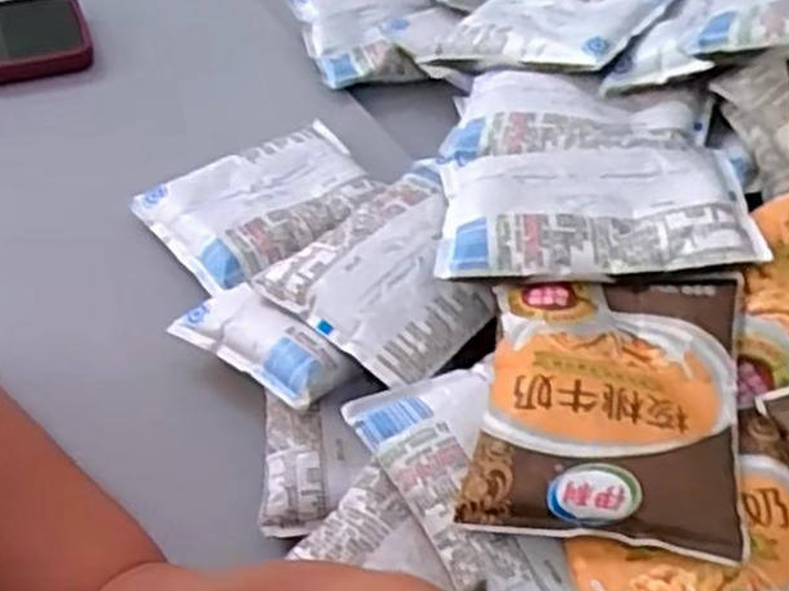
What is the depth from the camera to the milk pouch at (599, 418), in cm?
35.5
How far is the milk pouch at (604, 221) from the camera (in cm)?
41.0
